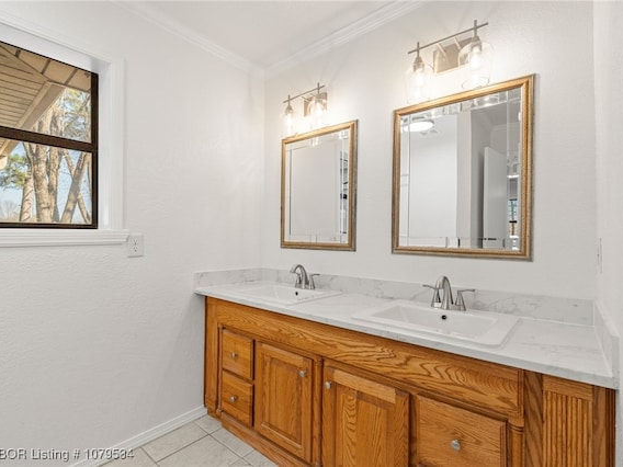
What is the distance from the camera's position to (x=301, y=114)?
257 cm

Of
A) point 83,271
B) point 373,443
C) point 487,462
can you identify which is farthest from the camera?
point 83,271

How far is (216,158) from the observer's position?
2.50m

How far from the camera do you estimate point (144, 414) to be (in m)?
2.09

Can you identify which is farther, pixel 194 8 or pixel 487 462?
pixel 194 8

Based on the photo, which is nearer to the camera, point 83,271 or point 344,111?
point 83,271

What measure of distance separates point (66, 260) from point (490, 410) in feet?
6.45

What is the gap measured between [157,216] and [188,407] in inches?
48.3

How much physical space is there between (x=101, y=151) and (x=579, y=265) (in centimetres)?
242

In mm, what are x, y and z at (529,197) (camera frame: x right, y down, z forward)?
(981, -161, 1619)

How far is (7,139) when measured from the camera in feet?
5.71

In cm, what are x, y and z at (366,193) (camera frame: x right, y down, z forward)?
(34, -24, 219)

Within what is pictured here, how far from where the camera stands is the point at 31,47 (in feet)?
5.83

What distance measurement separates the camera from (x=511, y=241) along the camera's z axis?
167 centimetres

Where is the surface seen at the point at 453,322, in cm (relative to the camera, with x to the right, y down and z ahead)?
(67, 42, 169)

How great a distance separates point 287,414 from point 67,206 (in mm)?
1596

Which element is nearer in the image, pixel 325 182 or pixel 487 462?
pixel 487 462

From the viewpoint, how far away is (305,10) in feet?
6.90

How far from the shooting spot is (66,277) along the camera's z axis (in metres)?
1.79

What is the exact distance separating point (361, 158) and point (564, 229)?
3.68ft

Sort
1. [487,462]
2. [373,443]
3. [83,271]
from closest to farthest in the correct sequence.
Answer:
[487,462]
[373,443]
[83,271]

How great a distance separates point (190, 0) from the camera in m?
2.02

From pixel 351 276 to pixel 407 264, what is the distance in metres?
0.39
